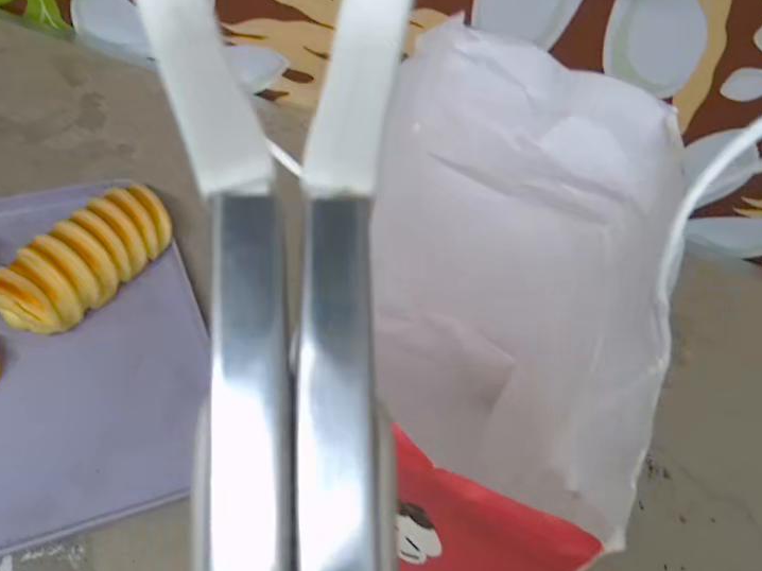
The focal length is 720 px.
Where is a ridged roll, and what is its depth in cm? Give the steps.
Location: (98, 251)
Opposite edges: (5, 319), (161, 203)
Span in the image = √((161 − 5)² + (319 − 203)²) = 194 px
Physical span ≈ 14.1 cm
Depth = focal length × physical span ÷ span in the image = 720 × 14.1 ÷ 194 = 52.3 cm
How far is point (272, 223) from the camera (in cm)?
6.9
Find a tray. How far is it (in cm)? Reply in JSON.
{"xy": [90, 414], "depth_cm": 48.8}
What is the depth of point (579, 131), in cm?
34.4
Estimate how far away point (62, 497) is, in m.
0.456
